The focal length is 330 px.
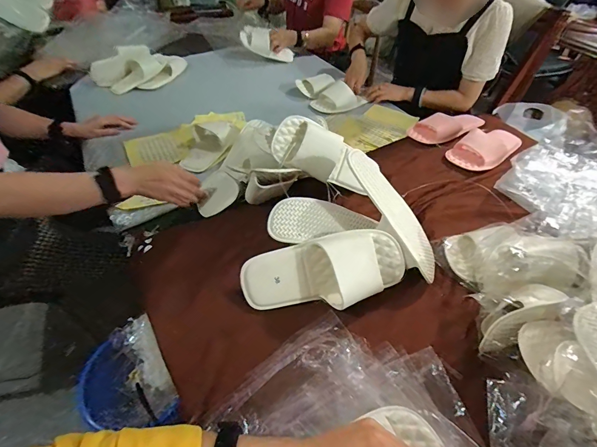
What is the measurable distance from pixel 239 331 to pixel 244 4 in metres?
1.44

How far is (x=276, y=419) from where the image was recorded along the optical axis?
1.321 ft

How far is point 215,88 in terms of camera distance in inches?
57.09

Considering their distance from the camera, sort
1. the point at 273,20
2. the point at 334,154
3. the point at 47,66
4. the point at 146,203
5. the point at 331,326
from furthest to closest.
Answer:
the point at 273,20 → the point at 47,66 → the point at 146,203 → the point at 334,154 → the point at 331,326

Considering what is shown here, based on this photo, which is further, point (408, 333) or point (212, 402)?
point (408, 333)

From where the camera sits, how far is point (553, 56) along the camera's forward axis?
1.13 m

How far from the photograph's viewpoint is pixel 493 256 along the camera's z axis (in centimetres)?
50.3

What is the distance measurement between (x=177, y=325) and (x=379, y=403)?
28.7 centimetres

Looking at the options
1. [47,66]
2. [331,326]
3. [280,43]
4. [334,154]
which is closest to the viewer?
[331,326]

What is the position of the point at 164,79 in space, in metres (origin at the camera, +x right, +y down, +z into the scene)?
(-0.482, -0.519, 1.187)

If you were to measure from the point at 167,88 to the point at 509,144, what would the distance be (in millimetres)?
1142

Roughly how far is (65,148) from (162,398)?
2.700 ft

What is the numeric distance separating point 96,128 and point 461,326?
991 mm

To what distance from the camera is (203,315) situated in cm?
47.3

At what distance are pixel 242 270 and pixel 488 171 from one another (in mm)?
615

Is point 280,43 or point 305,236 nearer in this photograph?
point 305,236

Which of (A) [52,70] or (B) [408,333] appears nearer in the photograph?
(B) [408,333]

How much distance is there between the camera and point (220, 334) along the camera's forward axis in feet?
1.52

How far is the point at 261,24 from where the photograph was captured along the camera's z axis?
1.71 metres

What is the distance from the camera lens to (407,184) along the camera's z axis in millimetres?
719

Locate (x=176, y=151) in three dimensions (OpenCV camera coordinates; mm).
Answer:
(-331, -195, 897)

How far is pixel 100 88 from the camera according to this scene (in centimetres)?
113.9

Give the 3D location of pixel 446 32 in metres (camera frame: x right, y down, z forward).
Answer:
(0.475, -0.614, 1.062)
